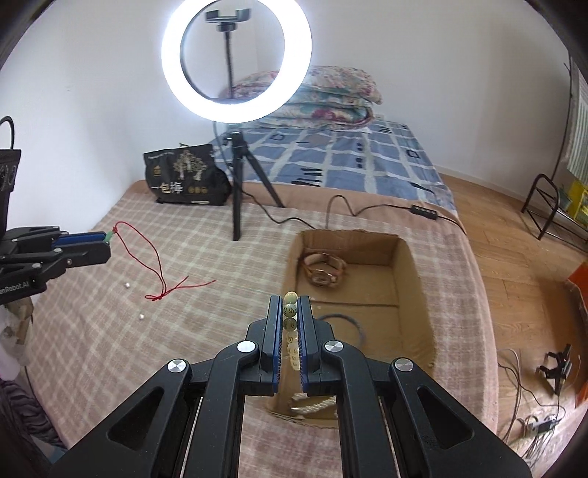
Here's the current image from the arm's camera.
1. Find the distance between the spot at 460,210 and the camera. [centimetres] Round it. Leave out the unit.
100
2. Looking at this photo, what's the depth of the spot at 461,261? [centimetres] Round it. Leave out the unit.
34
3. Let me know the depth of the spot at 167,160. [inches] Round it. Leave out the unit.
18
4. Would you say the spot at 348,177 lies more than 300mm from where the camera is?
yes
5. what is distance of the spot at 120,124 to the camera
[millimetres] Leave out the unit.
495
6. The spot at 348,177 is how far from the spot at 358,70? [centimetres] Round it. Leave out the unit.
62
